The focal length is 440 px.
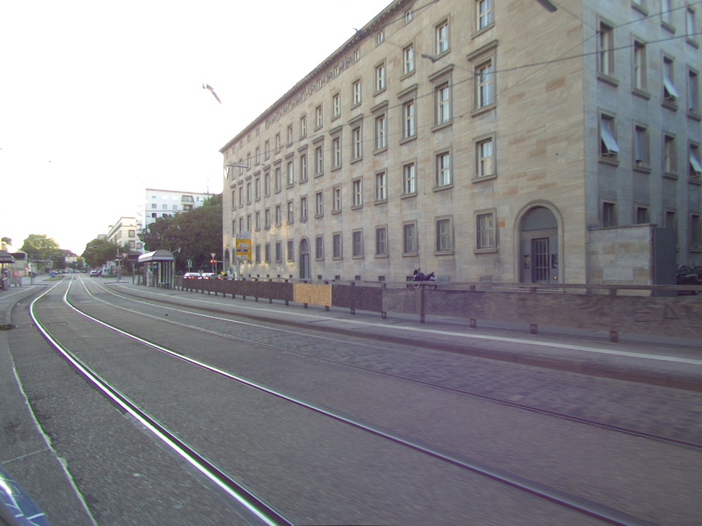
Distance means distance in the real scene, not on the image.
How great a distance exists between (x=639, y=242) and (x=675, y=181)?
10.0 metres

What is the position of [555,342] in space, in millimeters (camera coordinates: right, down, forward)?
(3676, 1390, 7926)

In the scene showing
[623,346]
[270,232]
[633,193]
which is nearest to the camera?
[623,346]

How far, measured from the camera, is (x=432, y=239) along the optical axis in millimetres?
28887

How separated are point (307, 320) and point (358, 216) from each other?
24671mm

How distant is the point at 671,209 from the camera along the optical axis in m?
24.9

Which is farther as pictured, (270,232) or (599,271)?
(270,232)

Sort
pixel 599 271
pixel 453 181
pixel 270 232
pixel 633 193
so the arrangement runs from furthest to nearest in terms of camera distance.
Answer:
1. pixel 270 232
2. pixel 453 181
3. pixel 633 193
4. pixel 599 271

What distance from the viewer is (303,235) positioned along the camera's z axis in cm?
4504

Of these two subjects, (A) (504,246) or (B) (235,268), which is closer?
(A) (504,246)

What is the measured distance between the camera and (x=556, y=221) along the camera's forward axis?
71.4 ft

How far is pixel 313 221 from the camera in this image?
43.2m

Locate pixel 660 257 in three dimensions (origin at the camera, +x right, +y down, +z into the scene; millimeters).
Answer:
(13085, -246, 18671)

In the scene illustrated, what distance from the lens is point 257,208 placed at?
185 ft

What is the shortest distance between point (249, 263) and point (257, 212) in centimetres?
671

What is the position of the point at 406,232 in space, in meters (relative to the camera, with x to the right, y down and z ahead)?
(3.99, -2.08, 31.30)

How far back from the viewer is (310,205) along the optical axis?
43.6 m

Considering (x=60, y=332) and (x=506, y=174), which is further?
(x=506, y=174)

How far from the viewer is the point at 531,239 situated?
22.9 meters

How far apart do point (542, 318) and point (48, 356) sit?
30.5 ft

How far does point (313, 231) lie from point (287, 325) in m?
31.8

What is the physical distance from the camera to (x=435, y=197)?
94.2 ft

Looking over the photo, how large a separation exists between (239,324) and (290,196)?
1419 inches
